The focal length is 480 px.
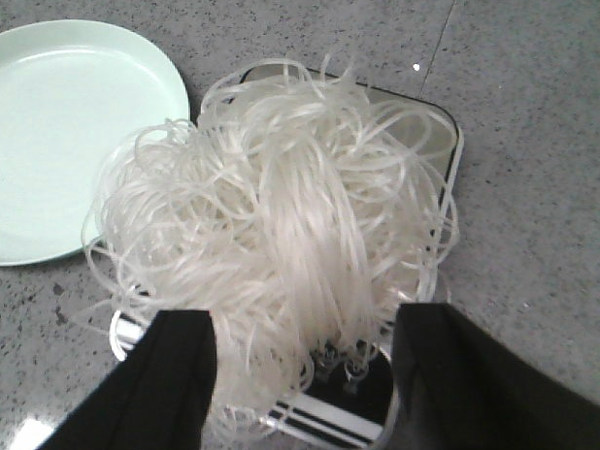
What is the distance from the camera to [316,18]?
0.371 m

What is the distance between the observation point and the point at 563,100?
34.1cm

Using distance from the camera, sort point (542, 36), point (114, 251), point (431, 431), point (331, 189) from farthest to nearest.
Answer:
point (542, 36)
point (114, 251)
point (331, 189)
point (431, 431)

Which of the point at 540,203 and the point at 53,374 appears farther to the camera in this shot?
the point at 540,203

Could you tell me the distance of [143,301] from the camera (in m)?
0.221

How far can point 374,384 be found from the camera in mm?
237

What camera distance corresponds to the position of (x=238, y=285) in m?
0.193

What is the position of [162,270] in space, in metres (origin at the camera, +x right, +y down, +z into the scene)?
(-0.057, 0.019, 0.199)

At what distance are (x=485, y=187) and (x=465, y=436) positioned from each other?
260mm

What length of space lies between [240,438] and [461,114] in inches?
9.81

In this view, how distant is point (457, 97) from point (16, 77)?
310 millimetres

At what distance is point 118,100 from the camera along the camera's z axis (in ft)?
1.071

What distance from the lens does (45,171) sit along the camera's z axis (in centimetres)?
30.3

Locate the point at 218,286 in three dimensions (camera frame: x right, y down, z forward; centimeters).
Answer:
(-3.3, 2.5, 19.4)

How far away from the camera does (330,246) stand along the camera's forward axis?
184 mm

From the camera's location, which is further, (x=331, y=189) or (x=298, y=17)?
(x=298, y=17)

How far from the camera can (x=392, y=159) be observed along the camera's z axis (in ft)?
0.687

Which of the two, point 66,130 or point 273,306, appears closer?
point 273,306

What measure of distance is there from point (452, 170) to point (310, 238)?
0.427ft

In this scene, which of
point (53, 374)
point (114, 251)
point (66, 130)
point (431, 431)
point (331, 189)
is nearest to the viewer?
point (431, 431)

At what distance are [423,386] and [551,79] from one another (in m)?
0.336

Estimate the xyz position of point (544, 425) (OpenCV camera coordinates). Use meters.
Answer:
(0.034, 0.028, 0.068)

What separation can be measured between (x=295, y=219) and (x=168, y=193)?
0.223ft
